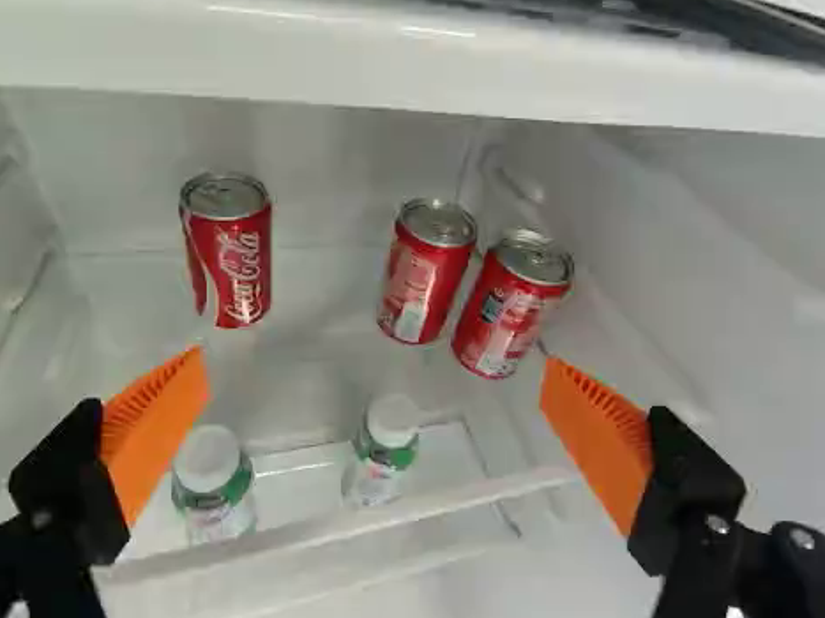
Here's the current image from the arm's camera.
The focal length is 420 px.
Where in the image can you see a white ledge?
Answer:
(329, 41)
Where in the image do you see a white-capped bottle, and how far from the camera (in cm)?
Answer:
(212, 481), 27.1 cm
